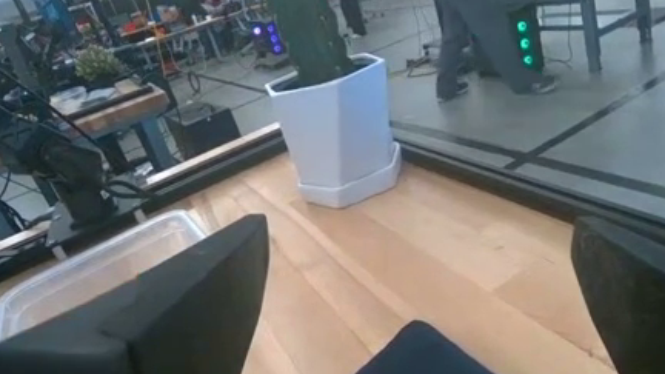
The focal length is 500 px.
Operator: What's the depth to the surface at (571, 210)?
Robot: Estimated at 397 millimeters.
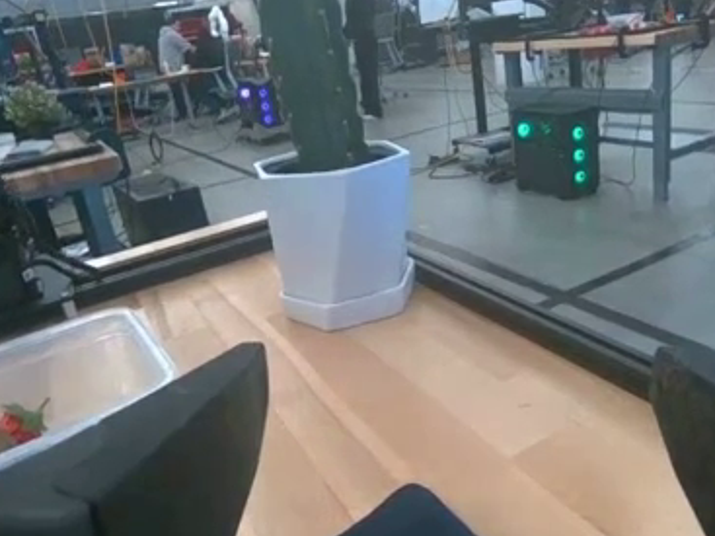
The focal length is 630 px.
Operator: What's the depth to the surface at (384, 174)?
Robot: Estimated at 518 millimeters.
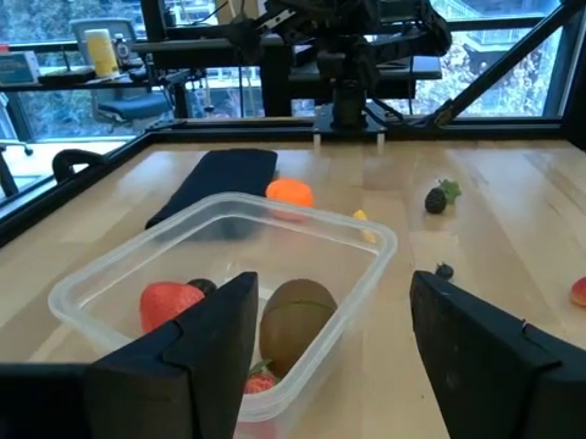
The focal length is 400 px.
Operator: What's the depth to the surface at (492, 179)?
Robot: Estimated at 497 millimeters.
